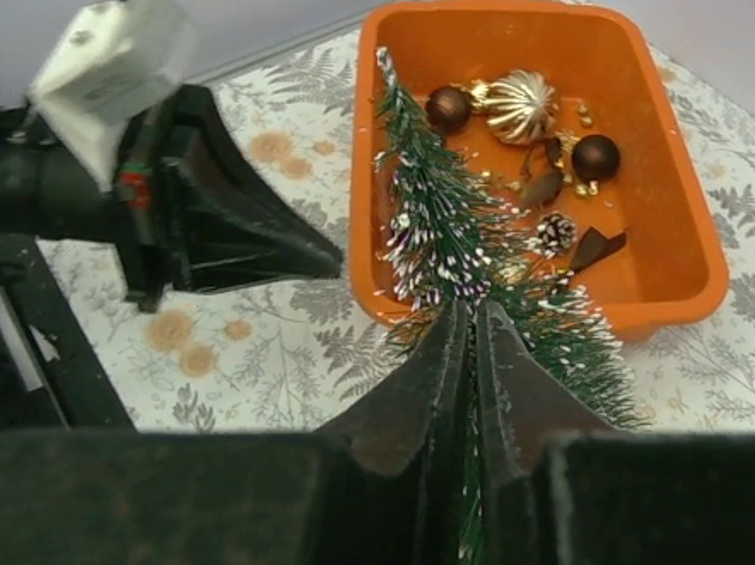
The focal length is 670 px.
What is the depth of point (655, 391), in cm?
55.5
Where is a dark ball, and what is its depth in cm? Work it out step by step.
Location: (596, 157)
Opposite edges: (573, 158), (619, 158)
Size in the image = 619 - 573 = 46 px
Actual size ≈ 4.5 cm
Depth = focal length × actual size / size in the image = 670 × 4.5 / 46 = 65.5 cm
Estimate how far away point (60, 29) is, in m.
0.672
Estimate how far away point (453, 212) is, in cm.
15.6
